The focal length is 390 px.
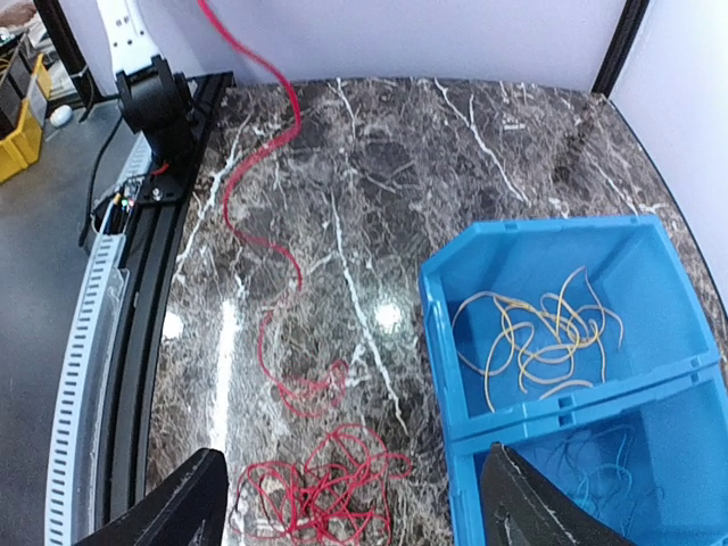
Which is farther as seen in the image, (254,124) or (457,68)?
(457,68)

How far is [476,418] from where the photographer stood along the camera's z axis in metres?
0.247

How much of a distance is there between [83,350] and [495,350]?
1.414ft

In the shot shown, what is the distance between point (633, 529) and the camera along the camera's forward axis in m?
0.251

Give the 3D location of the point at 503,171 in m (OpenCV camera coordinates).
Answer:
(0.197, -0.135, 0.475)

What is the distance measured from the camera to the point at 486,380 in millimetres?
329

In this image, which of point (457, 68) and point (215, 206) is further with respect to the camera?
point (457, 68)

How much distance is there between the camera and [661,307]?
0.937 ft

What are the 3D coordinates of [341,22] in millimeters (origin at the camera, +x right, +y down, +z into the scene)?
(-19, -407, 541)

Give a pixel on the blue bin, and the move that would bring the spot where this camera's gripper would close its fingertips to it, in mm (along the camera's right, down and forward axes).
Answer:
(512,256), offset (136, -67, 221)

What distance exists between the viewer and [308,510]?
286 mm

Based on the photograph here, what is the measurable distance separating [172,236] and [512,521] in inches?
17.69

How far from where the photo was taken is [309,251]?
0.415 m

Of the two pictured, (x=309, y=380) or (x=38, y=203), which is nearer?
(x=309, y=380)

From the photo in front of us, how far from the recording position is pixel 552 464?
0.294 m

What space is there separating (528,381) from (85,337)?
0.464 meters

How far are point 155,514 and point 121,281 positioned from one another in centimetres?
40.5

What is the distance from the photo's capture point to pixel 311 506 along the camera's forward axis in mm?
288
